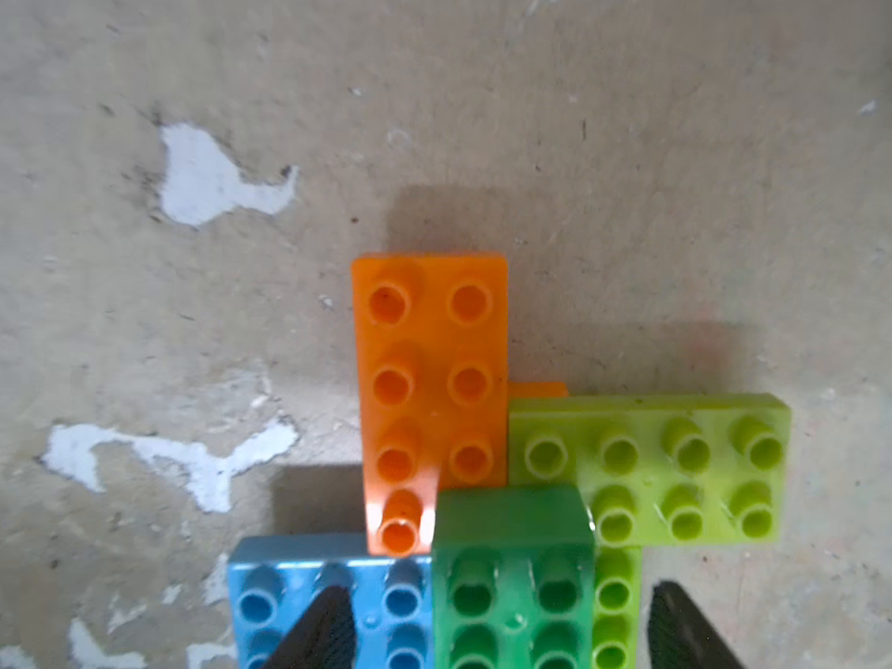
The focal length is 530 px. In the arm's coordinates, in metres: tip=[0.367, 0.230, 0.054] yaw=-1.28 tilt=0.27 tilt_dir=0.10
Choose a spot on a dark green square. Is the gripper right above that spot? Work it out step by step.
Dark green square: at (513, 587)
Spot straight below the gripper: (498, 589)
Error right in the image ≈ 0.003 m
Error up in the image ≈ -0.001 m
Image right, in the arm's axes = (cos(yaw), sin(yaw)) = (cos(-1.28), sin(-1.28)) = (0.287, -0.958)
Image up, in the arm's axes = (-sin(yaw), cos(yaw)) = (0.958, 0.287)
Move = error right × image right + error up × image up = 0.003 × (0.287, -0.958) + (-0.001) × (0.958, 0.287) = (0.000, -0.003) m
Goal = tip + move = (0.367, 0.230) + (0.000, -0.003) = (0.367, 0.227) m
Distance to move = √(0.000² + (-0.003)²) = 0.003 m
Lined up (within 0.02 m)? 0.003 < 0.02, so yes
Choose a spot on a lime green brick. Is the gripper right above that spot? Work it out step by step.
Lime green brick: at (653, 472)
Spot straight below the gripper: (498, 589)
Error right in the image ≈ 0.036 m
Error up in the image ≈ 0.011 m
Image right, in the arm's axes = (cos(yaw), sin(yaw)) = (cos(-1.28), sin(-1.28)) = (0.287, -0.958)
Image up, in the arm's axes = (-sin(yaw), cos(yaw)) = (0.958, 0.287)
Move = error right × image right + error up × image up = 0.036 × (0.287, -0.958) + 0.011 × (0.958, 0.287) = (0.021, -0.031) m
Goal = tip + move = (0.367, 0.230) + (0.021, -0.031) = (0.388, 0.199) m
Distance to move = √(0.021² + (-0.031)²) = 0.037 m
Lined up (within 0.02 m)? 0.037 ≥ 0.02, so no
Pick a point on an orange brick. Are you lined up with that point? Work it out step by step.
Orange brick: at (432, 383)
Spot straight below the gripper: (498, 589)
Error right in the image ≈ -0.013 m
Error up in the image ≈ 0.032 m
Image right, in the arm's axes = (cos(yaw), sin(yaw)) = (cos(-1.28), sin(-1.28)) = (0.287, -0.958)
Image up, in the arm's axes = (-sin(yaw), cos(yaw)) = (0.958, 0.287)
Move = error right × image right + error up × image up = -0.013 × (0.287, -0.958) + 0.032 × (0.958, 0.287) = (0.027, 0.022) m
Goal = tip + move = (0.367, 0.230) + (0.027, 0.022) = (0.394, 0.252) m
Distance to move = √(0.027² + 0.022²) = 0.035 m
Lined up (within 0.02 m)? 0.035 ≥ 0.02, so no
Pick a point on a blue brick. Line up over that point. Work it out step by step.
Blue brick: at (267, 578)
Spot straight below the gripper: (498, 589)
Error right in the image ≈ -0.052 m
Error up in the image ≈ -0.010 m (measured in the arm's xy plane; from this camera angle, the point appears above the landing spot)
Image right, in the arm's axes = (cos(yaw), sin(yaw)) = (cos(-1.28), sin(-1.28)) = (0.287, -0.958)
Image up, in the arm's axes = (-sin(yaw), cos(yaw)) = (0.958, 0.287)
Move = error right × image right + error up × image up = -0.052 × (0.287, -0.958) + (-0.010) × (0.958, 0.287) = (-0.025, 0.047) m
Goal = tip + move = (0.367, 0.230) + (-0.025, 0.047) = (0.342, 0.277) m
Distance to move = √((-0.025)² + 0.047²) = 0.053 m
Lined up already (within 0.02 m)? 0.053 ≥ 0.02, so no
